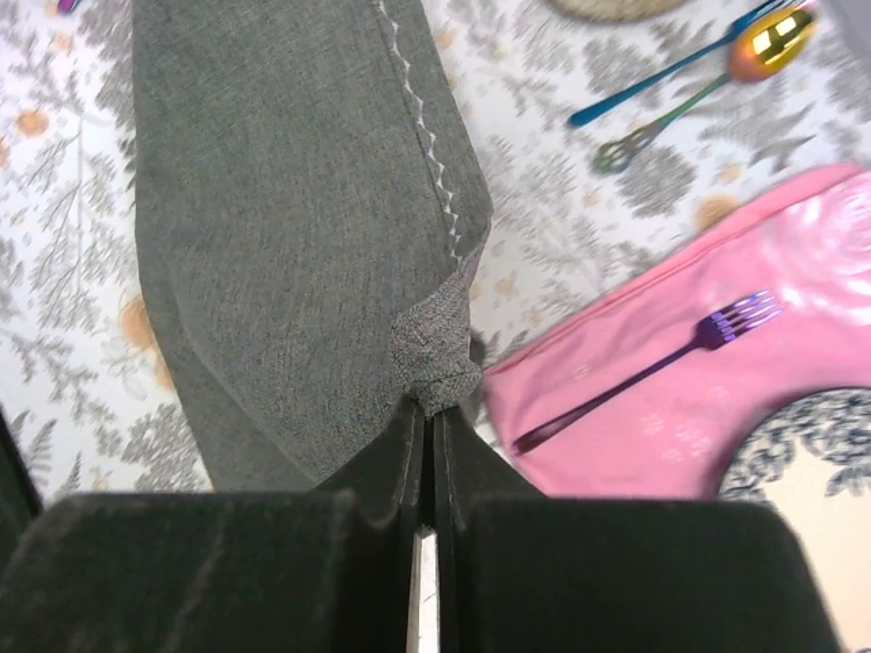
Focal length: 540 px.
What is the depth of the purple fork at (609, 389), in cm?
39.9
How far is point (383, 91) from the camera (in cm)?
29.9
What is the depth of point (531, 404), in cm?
37.1
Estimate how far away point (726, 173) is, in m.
0.411
